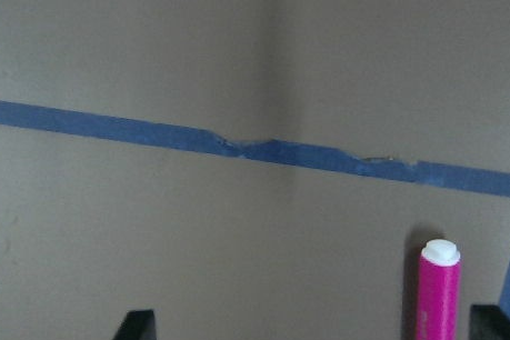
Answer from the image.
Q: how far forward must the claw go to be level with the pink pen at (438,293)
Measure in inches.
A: 1.8 inches
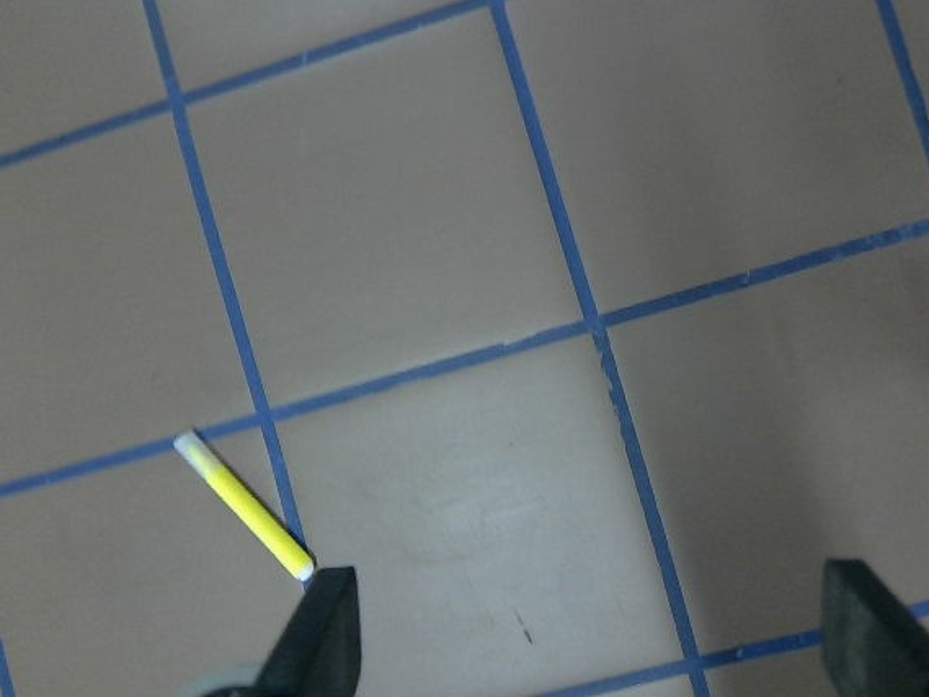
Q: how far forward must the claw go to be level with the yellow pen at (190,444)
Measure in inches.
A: 14.3 inches
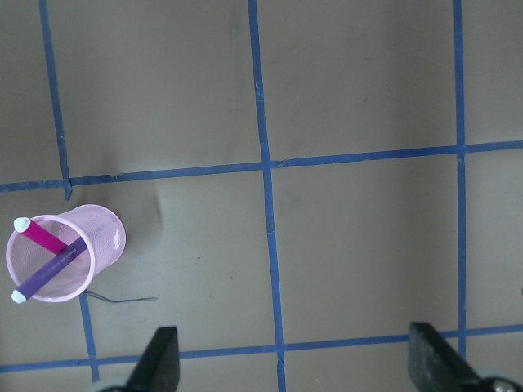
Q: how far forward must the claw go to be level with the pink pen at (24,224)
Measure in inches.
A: 7.9 inches
